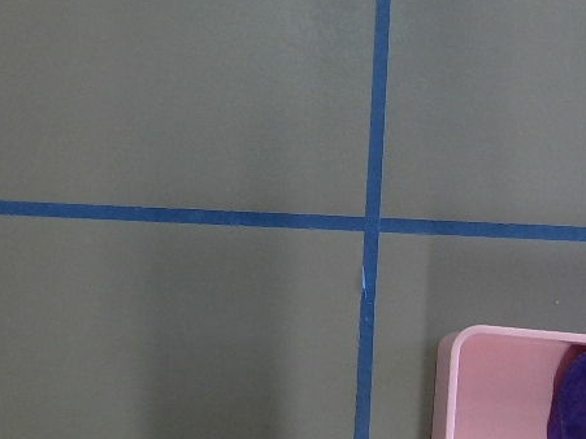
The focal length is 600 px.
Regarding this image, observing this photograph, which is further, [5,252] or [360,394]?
[5,252]

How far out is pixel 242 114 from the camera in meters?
0.425

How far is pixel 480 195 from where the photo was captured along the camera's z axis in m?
0.404

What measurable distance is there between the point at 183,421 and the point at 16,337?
0.419 ft

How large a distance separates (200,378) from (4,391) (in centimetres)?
13.2

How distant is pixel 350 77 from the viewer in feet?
1.383

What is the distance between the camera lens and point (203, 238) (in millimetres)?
417

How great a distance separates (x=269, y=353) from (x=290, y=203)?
0.103 meters

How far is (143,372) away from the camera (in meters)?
0.409

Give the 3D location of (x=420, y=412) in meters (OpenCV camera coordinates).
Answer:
(0.084, 0.128, 0.390)

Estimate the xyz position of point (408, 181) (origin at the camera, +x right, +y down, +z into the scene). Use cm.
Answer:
(8.0, -2.6, 40.9)

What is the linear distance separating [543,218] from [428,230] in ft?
0.260

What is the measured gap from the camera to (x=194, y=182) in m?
0.422

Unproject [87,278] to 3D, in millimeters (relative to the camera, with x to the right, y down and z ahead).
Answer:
(-139, 41, 420)

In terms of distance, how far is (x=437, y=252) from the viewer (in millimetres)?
402

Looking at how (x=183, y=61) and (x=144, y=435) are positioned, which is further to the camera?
(x=183, y=61)

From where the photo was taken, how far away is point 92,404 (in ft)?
1.343

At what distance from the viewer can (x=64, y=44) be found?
0.442 metres

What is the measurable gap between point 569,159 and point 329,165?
166mm

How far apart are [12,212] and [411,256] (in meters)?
0.276

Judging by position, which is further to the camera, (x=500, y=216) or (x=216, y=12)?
(x=216, y=12)
